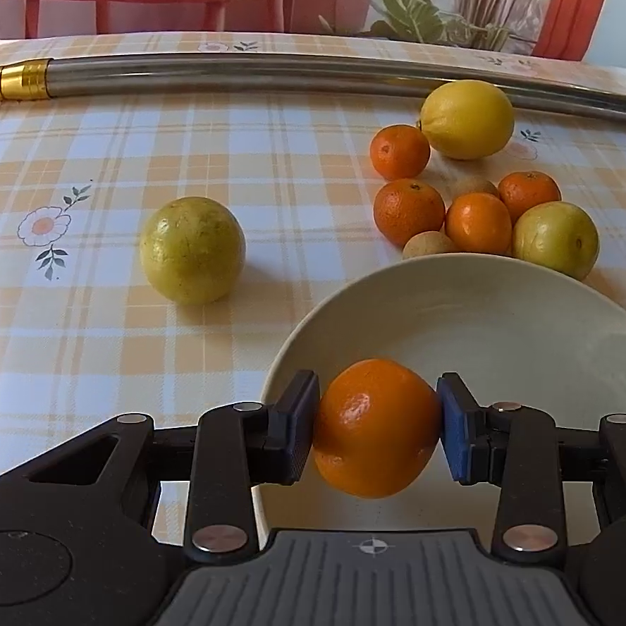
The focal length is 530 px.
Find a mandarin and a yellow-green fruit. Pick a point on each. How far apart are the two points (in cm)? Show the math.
Mandarin: at (378, 419), depth ≈ 12.4 cm
Yellow-green fruit: at (194, 247), depth ≈ 20.5 cm
Offset across the image ≈ 8.5 cm
Depth offset = 20.5 - 12.4 = 8.1 cm
Total distance = √(offset across the image² + depth offset²) = √(8.5² + 8.1²) = 11.7 cm
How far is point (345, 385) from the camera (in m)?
0.133
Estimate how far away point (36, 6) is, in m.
0.615
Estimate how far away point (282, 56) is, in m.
0.356
